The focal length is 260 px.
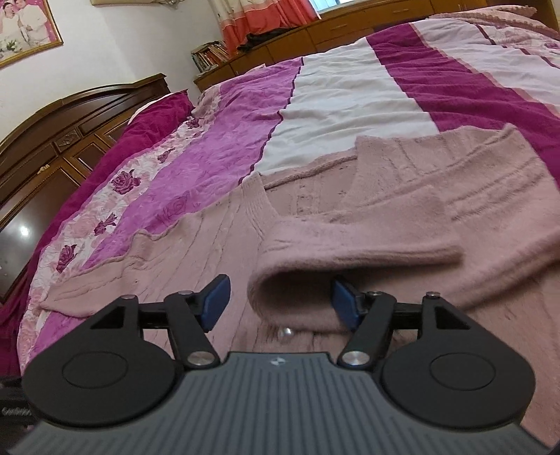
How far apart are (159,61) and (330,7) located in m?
1.785

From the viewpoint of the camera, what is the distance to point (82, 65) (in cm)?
113.2

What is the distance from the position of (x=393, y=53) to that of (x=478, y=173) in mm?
690

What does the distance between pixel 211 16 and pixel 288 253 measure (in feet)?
9.994

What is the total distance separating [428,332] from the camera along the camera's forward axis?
6.3cm

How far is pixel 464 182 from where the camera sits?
184mm

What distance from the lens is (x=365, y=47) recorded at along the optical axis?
0.783 m

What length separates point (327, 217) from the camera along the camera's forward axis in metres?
0.223

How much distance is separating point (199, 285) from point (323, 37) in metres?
2.319

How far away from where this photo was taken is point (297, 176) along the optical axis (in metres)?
0.329

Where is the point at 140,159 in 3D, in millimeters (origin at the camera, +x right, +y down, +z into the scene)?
(-565, -235, 935)

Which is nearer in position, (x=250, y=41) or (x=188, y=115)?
(x=188, y=115)

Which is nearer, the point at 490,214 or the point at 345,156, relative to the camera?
the point at 490,214

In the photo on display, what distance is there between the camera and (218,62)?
2.318 metres

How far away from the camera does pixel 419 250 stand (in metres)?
0.144

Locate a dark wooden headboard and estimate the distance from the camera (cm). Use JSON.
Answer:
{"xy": [70, 129], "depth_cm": 105.7}

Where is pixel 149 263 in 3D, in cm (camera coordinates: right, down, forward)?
(-18.8, 6.6, 34.3)

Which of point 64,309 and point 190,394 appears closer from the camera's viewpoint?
point 190,394
